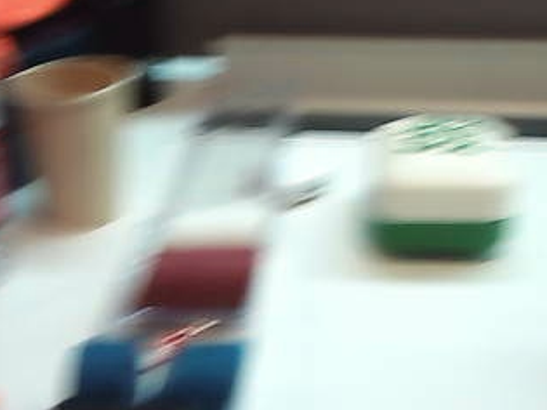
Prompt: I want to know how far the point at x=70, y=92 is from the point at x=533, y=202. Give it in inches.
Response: 12.4 in.

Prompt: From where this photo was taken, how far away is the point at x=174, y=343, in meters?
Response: 0.386 m.

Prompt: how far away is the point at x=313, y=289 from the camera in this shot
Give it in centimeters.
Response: 44.4 cm.

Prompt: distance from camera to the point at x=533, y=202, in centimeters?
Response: 52.3 cm.

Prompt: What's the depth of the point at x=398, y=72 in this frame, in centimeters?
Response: 69.3 cm.

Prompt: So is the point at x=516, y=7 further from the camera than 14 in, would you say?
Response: Yep.

